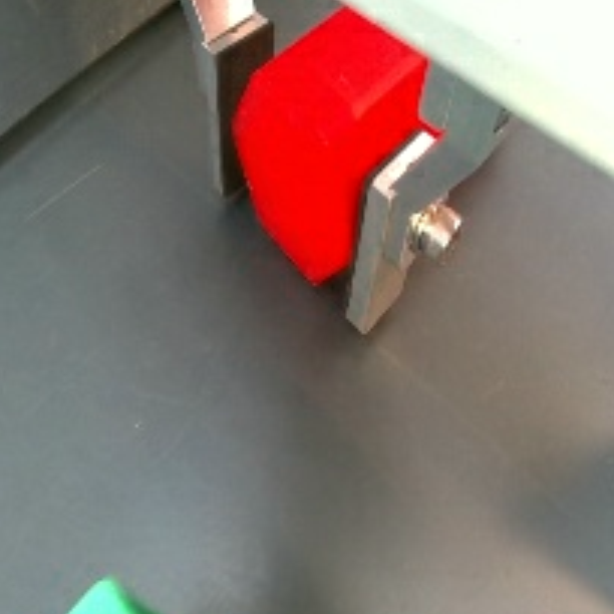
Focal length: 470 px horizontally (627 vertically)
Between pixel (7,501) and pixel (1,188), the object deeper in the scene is pixel (1,188).
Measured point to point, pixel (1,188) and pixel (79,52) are 5.0 cm apart.
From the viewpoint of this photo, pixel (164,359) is 13.9 cm away.
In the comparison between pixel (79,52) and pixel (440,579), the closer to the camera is pixel (440,579).
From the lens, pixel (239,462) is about 12.8 cm away.
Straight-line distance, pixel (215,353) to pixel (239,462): 2.7 cm.
